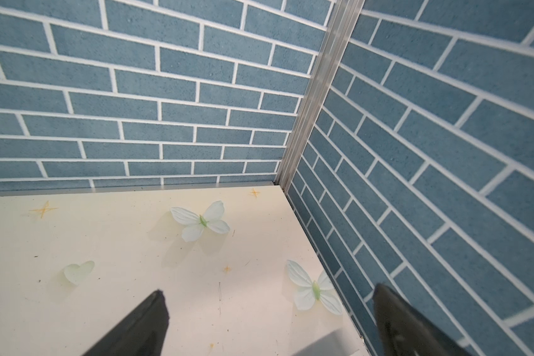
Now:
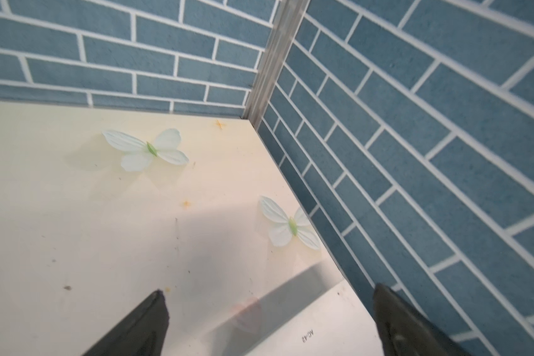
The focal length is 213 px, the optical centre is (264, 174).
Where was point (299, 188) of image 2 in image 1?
[324, 250]
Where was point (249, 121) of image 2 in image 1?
[279, 186]
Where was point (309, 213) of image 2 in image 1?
[334, 275]
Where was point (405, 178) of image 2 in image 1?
[412, 256]
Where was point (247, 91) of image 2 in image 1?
[278, 161]
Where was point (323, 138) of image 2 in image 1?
[342, 209]
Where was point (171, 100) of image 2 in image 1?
[218, 175]
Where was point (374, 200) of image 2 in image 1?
[389, 272]
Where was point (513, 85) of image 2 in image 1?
[487, 193]
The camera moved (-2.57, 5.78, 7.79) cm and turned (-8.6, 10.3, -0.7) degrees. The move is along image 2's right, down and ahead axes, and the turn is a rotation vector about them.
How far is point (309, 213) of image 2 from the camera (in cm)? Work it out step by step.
In image 1: (334, 275)
Lens distortion: small, but non-square pixels can throw off triangulation
Depth by eye ~ 40.9 cm
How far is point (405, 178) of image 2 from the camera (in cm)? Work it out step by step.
In image 1: (412, 256)
Lens distortion: small, but non-square pixels can throw off triangulation
Depth by eye ~ 26.5 cm
